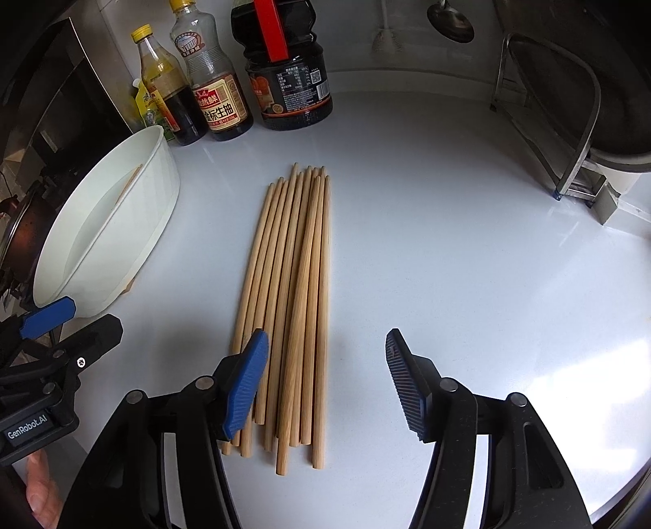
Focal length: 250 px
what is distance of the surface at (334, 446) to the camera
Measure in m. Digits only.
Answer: 0.13
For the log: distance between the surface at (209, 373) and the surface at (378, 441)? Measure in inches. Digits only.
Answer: 5
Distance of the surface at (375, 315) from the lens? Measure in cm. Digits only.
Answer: 16
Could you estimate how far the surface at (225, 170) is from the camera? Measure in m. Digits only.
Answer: 0.27
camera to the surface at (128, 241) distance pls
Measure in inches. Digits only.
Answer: 7
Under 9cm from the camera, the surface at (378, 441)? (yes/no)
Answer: no
